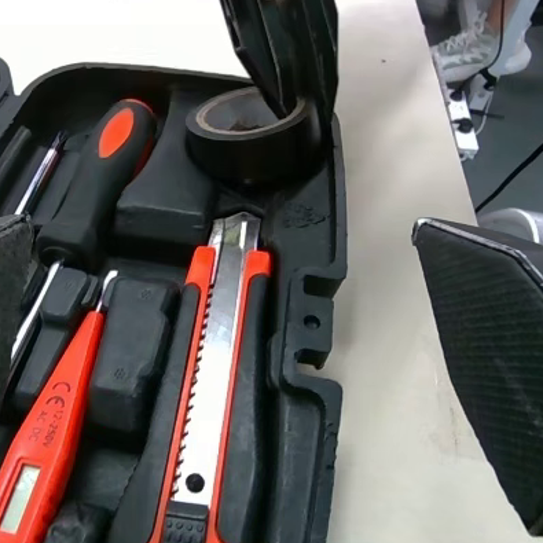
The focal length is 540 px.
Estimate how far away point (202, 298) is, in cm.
18.9
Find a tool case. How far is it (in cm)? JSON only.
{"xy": [327, 349], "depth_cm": 16.4}
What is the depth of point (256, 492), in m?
0.145
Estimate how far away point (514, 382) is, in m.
0.071
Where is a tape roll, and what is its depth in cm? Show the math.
Location: (241, 158)
Edge pixels: (186, 136), (320, 136)
Span in pixels = 320 - 186 = 134 px
True span ~ 5.5 cm
Depth = focal length * true span / span in pixels = 540 * 5.5 / 134 = 22.2 cm
